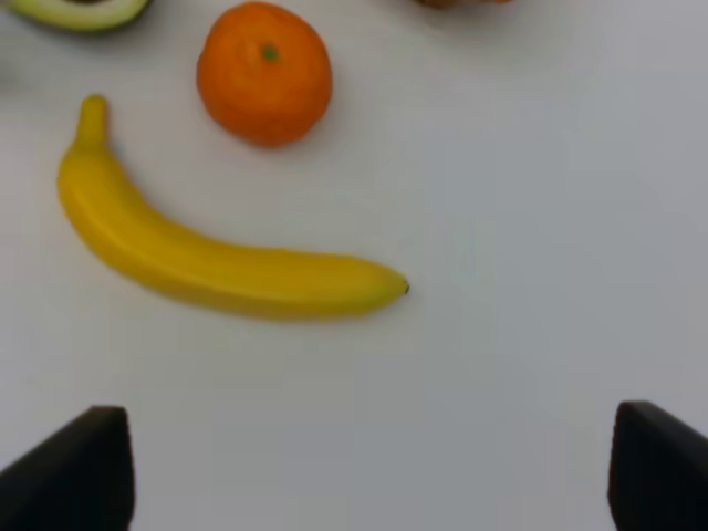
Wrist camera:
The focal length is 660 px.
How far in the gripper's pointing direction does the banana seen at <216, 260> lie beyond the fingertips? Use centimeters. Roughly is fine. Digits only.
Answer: 21
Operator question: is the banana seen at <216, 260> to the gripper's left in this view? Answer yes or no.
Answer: yes
